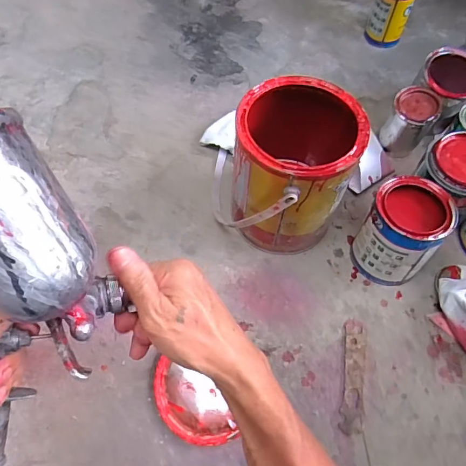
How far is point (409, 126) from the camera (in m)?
0.67
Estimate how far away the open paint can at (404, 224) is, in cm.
60.1
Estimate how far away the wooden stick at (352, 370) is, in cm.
58.4
